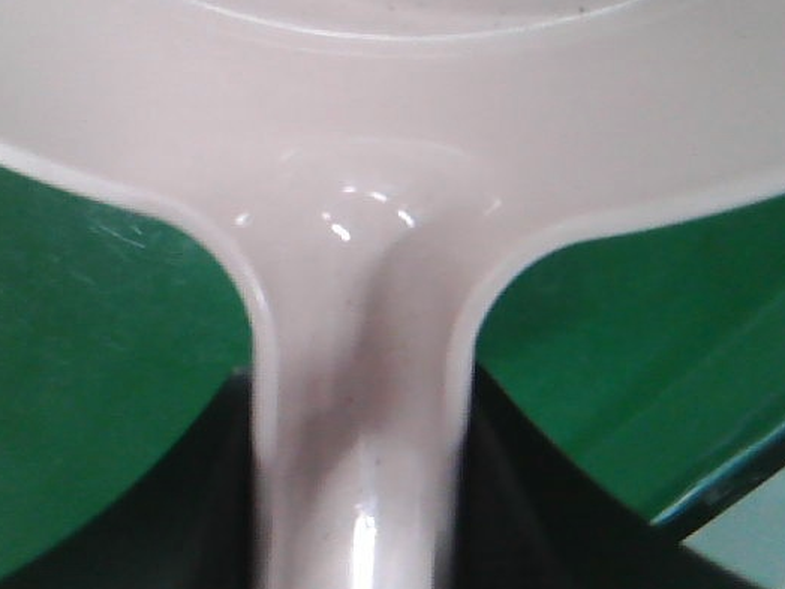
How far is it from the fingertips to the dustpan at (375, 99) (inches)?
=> The gap is 2.4 inches.
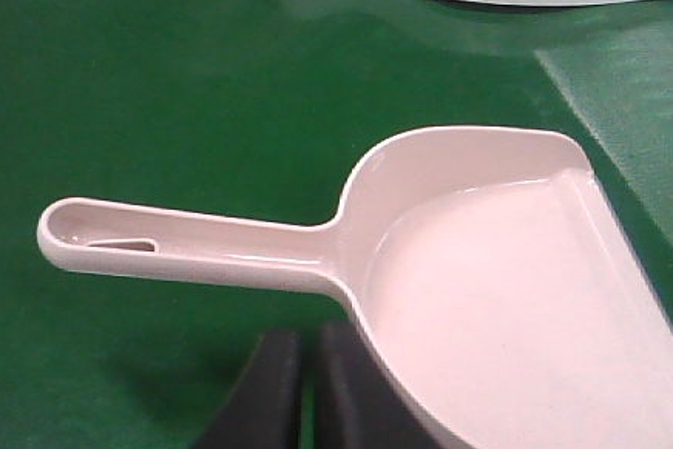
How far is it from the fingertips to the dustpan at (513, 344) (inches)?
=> The gap is 10.5 inches.
